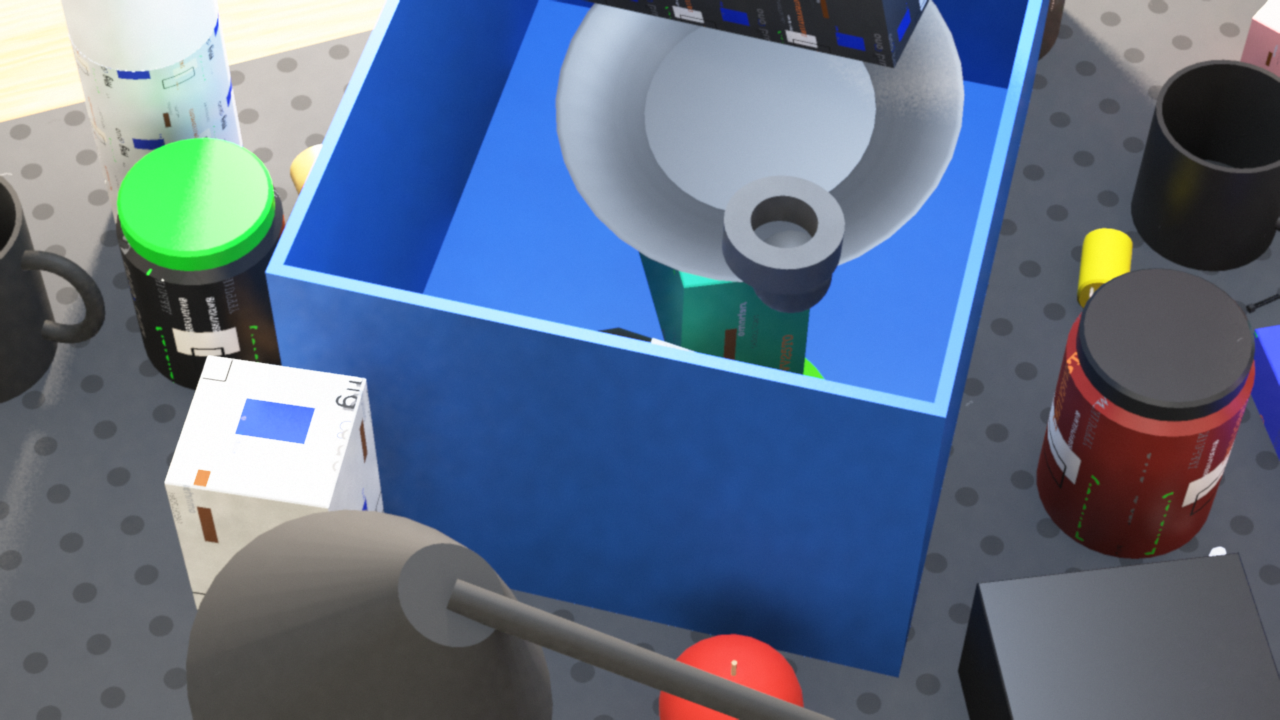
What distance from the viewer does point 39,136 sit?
4.735 feet

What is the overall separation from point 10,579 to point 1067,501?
52.7 cm

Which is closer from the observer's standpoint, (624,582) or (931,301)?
(624,582)

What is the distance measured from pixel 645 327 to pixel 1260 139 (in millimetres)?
357

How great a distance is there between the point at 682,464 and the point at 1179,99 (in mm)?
413

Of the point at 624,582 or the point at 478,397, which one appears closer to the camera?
the point at 478,397

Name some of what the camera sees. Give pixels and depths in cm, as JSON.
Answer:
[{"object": "jar", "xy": [1145, 412], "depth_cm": 118.2}, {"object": "plate", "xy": [745, 120], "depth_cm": 129.8}]

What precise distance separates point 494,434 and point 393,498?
91 millimetres

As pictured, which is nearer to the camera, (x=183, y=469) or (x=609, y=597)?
(x=183, y=469)

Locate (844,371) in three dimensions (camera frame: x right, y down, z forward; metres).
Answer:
(0.108, 0.006, 1.346)

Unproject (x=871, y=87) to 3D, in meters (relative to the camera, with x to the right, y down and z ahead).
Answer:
(0.118, -0.139, 1.298)

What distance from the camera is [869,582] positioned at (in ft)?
3.866

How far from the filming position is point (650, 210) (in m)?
1.274

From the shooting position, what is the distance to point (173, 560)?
1.276 m

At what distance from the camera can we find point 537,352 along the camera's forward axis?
110.1 centimetres

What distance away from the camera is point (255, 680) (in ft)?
3.050

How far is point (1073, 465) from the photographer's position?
1241 millimetres

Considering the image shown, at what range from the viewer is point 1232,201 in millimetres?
1344
